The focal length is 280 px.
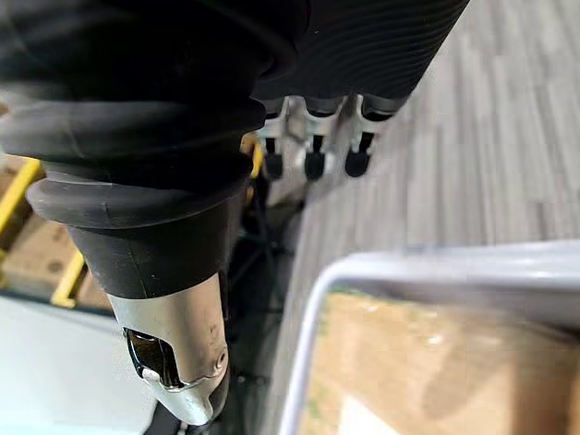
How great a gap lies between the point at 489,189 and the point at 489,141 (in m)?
0.142

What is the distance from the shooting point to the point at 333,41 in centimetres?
7.2

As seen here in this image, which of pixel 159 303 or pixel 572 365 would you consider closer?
pixel 159 303

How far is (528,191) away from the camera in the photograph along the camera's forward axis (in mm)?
632

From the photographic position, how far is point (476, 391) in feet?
0.450

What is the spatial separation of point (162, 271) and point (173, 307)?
10 mm

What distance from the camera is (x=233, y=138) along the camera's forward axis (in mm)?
59

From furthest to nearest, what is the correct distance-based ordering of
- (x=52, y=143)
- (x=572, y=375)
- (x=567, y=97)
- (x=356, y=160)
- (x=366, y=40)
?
(x=567, y=97)
(x=356, y=160)
(x=572, y=375)
(x=366, y=40)
(x=52, y=143)

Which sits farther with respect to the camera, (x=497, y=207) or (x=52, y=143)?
(x=497, y=207)

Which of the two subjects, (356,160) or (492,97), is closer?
(356,160)

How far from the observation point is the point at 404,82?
0.315 ft

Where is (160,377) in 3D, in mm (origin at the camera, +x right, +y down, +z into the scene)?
(-33, 40, 67)

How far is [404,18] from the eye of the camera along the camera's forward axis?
6.8 cm

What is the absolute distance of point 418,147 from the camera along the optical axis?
970 mm

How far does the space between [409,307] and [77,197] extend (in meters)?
0.196

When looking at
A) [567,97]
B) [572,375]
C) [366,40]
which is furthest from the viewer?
[567,97]

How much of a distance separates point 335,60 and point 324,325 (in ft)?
0.751

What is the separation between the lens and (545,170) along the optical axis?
2.031ft

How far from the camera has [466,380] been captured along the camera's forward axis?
14.3cm

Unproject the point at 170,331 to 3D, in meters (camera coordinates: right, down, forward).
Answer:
(-0.028, 0.027, 0.064)

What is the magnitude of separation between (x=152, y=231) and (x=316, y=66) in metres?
0.065

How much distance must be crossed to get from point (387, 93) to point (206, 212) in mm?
78

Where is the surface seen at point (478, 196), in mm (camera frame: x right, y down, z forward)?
(477, -53, 728)
